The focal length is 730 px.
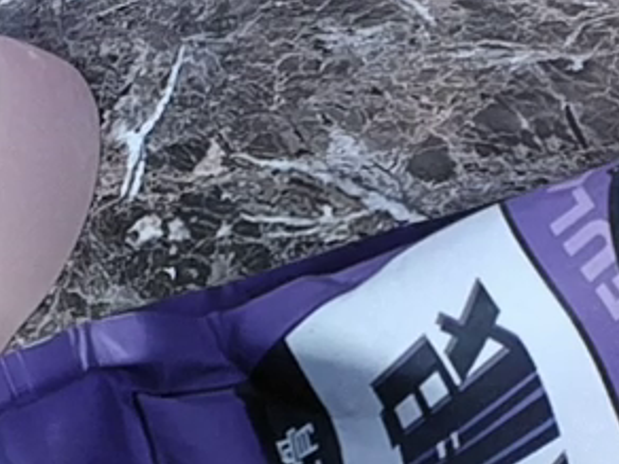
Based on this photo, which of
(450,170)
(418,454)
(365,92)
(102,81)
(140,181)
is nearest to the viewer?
(418,454)

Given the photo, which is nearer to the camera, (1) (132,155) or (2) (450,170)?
(2) (450,170)

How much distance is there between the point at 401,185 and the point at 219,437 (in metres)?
0.148

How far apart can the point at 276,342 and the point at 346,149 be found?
5.61 inches

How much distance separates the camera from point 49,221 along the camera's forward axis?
27.7 centimetres

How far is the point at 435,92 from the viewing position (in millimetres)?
247

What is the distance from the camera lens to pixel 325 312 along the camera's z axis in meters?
0.117

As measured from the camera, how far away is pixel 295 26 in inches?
11.01

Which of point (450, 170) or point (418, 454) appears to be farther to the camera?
point (450, 170)

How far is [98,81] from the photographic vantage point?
314 millimetres

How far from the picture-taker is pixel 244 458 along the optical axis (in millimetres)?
106

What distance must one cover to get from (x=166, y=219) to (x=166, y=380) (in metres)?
0.171

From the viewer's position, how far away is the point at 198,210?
0.879 ft

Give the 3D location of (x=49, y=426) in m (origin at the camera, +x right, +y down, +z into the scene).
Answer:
(-0.034, 0.025, 0.089)

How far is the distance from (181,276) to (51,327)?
0.207 feet

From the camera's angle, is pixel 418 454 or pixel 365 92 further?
pixel 365 92

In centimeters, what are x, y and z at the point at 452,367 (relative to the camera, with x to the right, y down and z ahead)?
(2.1, 2.0, 10.4)

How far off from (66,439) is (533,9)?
21.8cm

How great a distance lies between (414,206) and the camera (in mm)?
235

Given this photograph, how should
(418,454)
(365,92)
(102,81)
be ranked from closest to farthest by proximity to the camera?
(418,454)
(365,92)
(102,81)

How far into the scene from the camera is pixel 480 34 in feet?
0.812

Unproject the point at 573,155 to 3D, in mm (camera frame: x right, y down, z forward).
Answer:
(83, -25, 221)

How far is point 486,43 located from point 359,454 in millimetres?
180
